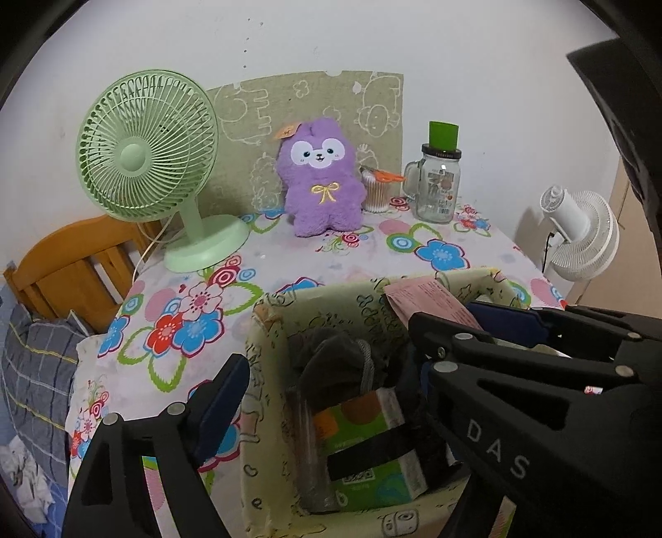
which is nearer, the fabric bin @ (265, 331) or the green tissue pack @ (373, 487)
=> the green tissue pack
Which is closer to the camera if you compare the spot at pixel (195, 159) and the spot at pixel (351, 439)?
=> the spot at pixel (351, 439)
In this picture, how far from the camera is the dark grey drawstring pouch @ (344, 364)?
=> approximately 15.3 centimetres
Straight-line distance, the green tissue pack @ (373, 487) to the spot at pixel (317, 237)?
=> approximately 36.4 centimetres
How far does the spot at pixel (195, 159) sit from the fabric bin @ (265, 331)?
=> approximately 24.6 centimetres
